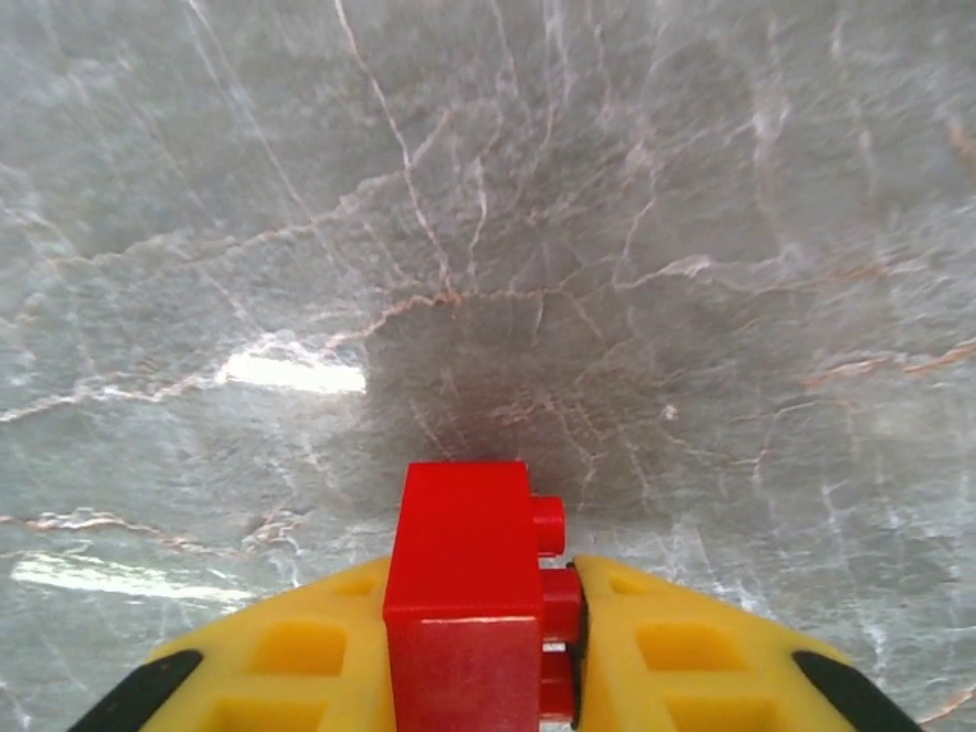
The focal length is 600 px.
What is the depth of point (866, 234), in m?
0.086
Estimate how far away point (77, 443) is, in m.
0.106
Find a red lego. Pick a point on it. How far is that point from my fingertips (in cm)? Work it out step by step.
Where the fingertips would meet: at (496, 585), depth ≈ 9.3 cm
Red lego: at (473, 609), depth ≈ 7.1 cm
Ahead = object depth - fingertip depth = 7.1 - 9.3 = -2.2 cm
Right of the fingertips ≈ -0.3 cm
Down from the fingertips ≈ -0.6 cm
Distance = √(ahead² + right² + down²) = √((-2.2)² + (-0.3)² + (-0.6)²) = 2.3 cm
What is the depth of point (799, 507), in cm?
10.4
